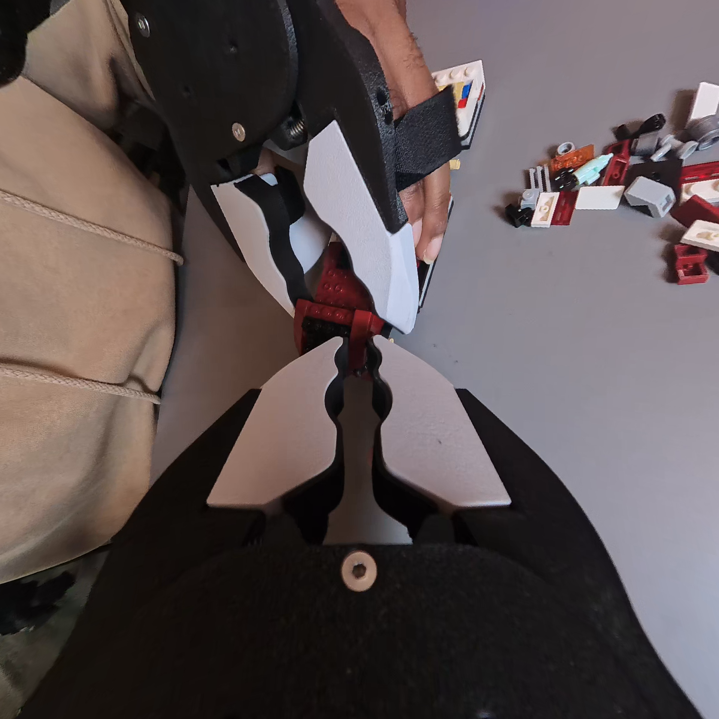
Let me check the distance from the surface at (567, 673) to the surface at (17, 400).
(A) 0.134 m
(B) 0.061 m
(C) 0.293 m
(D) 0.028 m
C
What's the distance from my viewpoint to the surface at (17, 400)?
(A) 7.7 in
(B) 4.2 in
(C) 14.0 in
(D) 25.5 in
A
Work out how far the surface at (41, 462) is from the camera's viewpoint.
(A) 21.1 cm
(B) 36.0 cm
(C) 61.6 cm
A
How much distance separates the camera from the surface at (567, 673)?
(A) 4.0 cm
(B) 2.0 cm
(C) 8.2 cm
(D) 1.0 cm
A
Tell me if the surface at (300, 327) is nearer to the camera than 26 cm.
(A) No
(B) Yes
B
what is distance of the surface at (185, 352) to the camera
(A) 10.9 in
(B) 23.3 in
A
